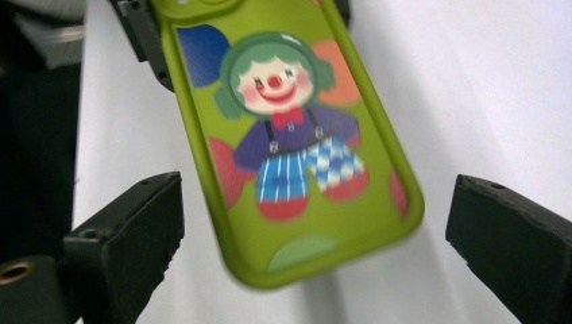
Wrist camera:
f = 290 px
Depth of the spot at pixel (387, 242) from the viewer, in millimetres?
103 millimetres

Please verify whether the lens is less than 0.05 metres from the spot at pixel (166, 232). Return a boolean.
false

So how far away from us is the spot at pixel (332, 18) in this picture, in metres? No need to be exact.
0.12 metres

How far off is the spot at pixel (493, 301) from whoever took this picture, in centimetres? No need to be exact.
16 centimetres

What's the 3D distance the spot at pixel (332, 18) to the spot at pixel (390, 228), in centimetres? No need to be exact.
9 centimetres

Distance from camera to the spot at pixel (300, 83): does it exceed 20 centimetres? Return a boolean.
false

